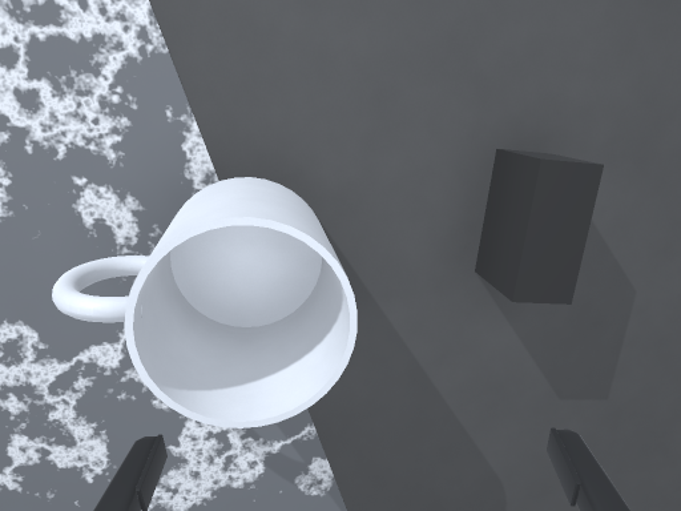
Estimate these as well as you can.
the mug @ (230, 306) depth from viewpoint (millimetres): 295
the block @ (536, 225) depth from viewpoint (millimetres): 260
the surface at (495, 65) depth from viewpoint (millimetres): 284
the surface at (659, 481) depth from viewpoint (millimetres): 388
